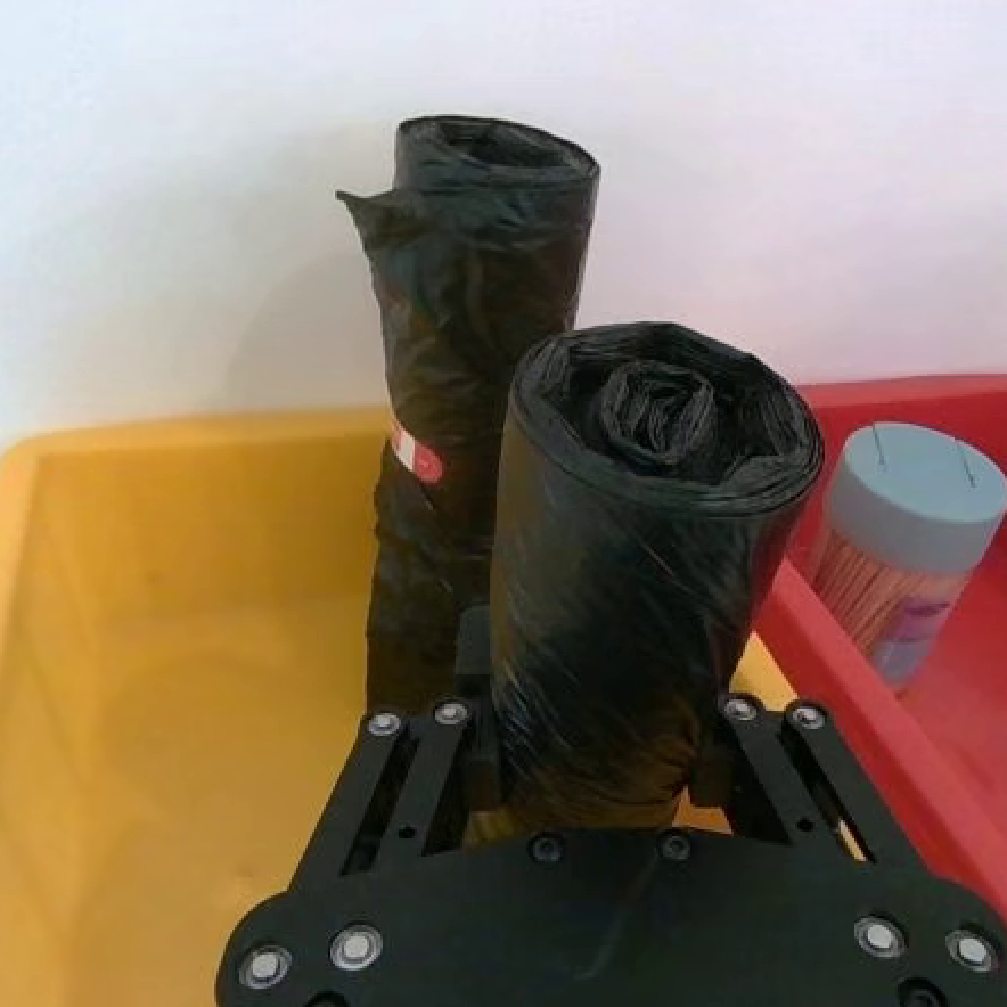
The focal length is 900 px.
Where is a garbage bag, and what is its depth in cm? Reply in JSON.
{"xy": [643, 550], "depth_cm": 11.3}
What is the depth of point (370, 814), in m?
0.13
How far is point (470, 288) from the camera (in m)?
0.20
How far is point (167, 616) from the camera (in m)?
0.29
